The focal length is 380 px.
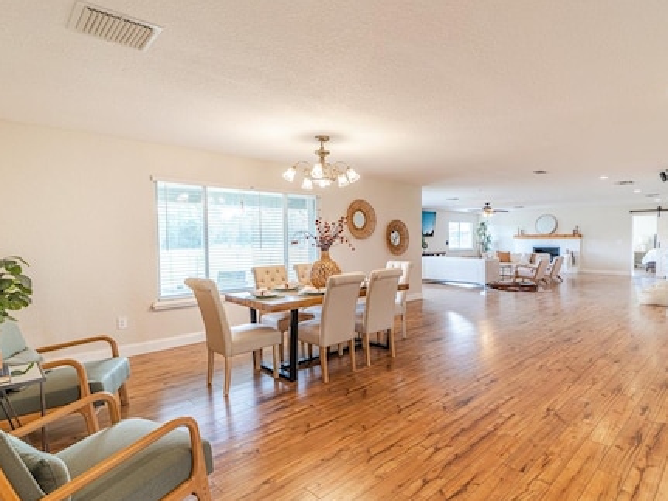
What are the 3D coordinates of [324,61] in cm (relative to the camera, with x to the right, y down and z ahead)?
(-3, -116, 236)

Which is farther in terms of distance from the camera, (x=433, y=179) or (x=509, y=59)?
(x=433, y=179)

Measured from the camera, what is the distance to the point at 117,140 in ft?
14.7

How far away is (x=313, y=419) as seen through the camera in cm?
276

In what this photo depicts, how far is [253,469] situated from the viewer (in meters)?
2.22

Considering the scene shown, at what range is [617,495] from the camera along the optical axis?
172cm

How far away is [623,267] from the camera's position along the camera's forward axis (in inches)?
437

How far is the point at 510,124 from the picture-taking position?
11.4 ft

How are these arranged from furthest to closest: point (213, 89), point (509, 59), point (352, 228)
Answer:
point (352, 228)
point (213, 89)
point (509, 59)

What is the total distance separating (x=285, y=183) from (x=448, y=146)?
8.03ft

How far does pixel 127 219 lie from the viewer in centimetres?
455

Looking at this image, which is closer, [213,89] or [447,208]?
[213,89]

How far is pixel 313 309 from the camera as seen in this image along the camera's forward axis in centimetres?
507

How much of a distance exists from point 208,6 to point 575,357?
4325 mm

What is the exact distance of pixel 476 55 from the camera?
7.10 ft

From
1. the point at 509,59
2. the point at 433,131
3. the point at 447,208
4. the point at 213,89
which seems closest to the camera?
the point at 509,59

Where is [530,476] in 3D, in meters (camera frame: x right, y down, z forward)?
(1.08, 1.23, 1.92)

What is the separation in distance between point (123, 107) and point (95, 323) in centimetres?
227

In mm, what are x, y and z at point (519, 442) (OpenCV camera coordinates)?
(1187, 1215, 2247)

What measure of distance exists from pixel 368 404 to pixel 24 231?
358 centimetres

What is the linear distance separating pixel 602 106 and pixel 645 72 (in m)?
0.66

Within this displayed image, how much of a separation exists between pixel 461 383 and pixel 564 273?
11.0 meters

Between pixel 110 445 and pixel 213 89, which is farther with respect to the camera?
pixel 213 89
